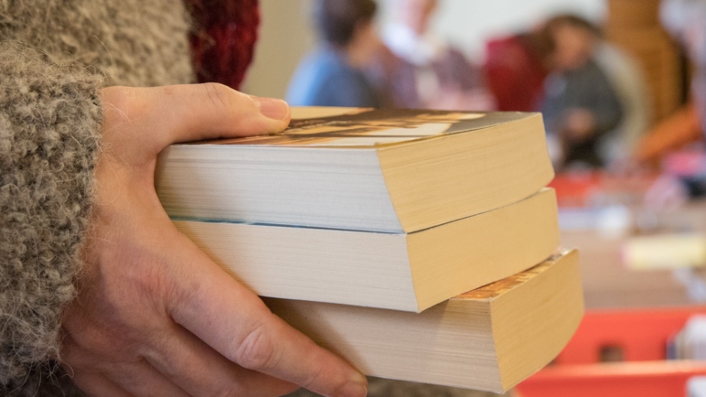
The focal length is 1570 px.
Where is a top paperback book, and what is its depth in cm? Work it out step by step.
Position in the image: (359, 169)
Endpoints: (157, 184), (547, 157)
Apparent size = √((547 - 157)² + (184 - 157)²) = 391 px
Real size ≈ 17.2 cm
Depth = focal length · real size / apparent size = 1570 · 17.2 / 391 = 69.1 cm
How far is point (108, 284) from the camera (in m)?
0.681
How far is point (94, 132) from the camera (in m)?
0.668
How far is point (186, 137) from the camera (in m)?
0.702
